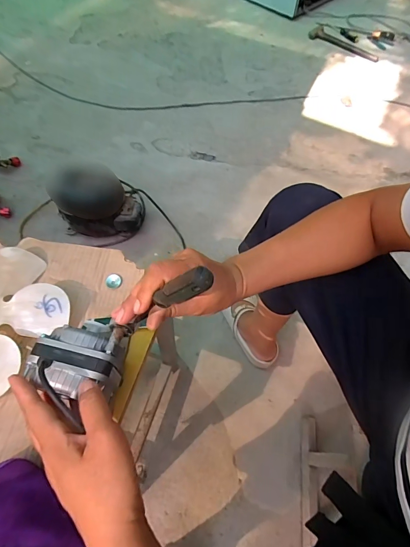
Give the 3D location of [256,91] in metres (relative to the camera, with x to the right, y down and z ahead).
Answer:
(0.216, -0.767, 1.312)

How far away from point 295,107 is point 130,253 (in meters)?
0.916

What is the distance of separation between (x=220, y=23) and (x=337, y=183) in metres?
1.088

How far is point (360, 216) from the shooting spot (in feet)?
1.239

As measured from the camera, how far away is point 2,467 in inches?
13.01

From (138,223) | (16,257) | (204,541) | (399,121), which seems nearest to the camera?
(16,257)

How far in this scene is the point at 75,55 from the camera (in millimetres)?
1318

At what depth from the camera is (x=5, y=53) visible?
4.376 feet

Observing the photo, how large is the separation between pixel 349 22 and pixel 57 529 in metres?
2.166

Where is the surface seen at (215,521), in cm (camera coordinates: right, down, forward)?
(2.2, 49.3, 70.5)

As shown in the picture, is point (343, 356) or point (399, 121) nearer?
point (343, 356)

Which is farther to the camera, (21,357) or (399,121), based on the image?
(399,121)

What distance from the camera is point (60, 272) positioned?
45.6cm

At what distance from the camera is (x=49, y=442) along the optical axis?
280 millimetres

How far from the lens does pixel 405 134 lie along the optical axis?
3.964ft

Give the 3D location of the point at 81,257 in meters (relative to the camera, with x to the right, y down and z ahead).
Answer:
(-0.174, -0.025, 0.469)

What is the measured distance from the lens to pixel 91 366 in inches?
12.79

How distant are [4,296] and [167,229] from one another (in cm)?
63.3

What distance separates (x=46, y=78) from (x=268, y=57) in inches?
37.78

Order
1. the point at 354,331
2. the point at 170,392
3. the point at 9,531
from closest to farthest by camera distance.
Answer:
the point at 9,531
the point at 354,331
the point at 170,392

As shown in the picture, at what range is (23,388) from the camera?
0.313 m

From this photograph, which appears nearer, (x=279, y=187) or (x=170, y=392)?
(x=170, y=392)

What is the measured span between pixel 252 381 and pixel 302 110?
1.074 metres
